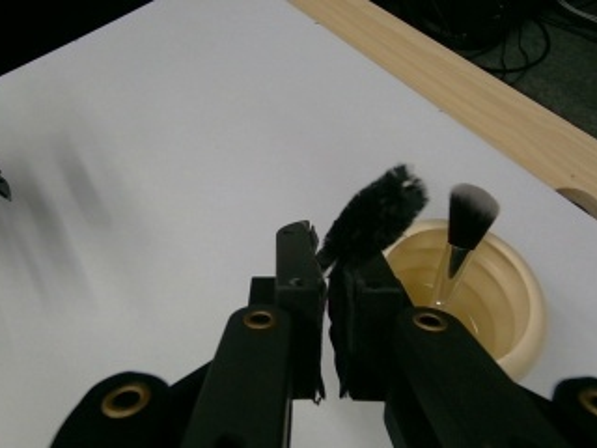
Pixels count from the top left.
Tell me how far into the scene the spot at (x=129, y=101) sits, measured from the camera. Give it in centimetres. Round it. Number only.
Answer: 46
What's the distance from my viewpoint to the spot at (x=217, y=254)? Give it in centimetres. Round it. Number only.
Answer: 35
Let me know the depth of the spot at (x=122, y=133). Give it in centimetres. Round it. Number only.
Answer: 44
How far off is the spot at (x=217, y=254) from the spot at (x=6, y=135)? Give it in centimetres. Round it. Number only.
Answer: 32
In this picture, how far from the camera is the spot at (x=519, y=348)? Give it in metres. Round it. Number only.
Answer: 0.21
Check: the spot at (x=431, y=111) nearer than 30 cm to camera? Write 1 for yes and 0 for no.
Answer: 0
